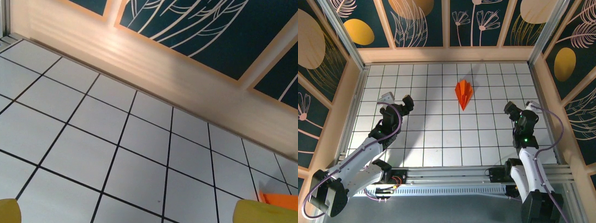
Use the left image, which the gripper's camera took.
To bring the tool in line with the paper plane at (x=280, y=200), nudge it right.
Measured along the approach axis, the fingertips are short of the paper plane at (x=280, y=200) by 23.6 cm.
